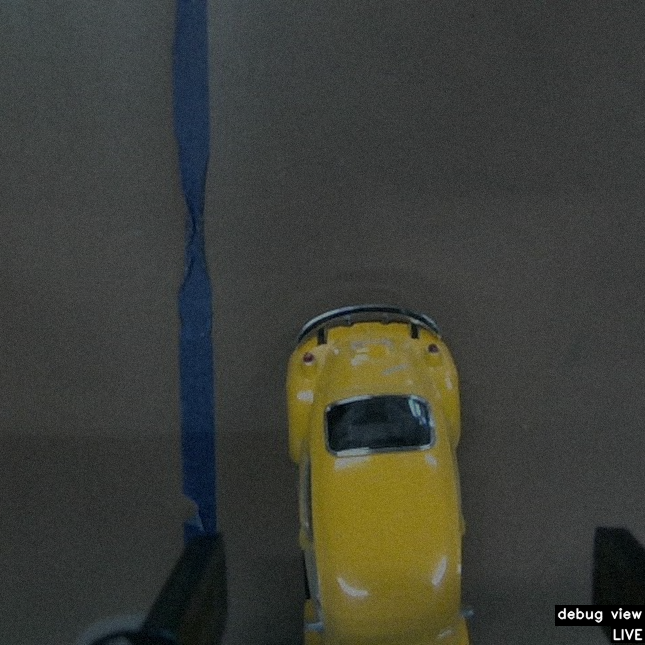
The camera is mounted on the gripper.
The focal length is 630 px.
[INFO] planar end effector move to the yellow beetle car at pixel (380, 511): 6 millimeters to the left / 13 millimeters up
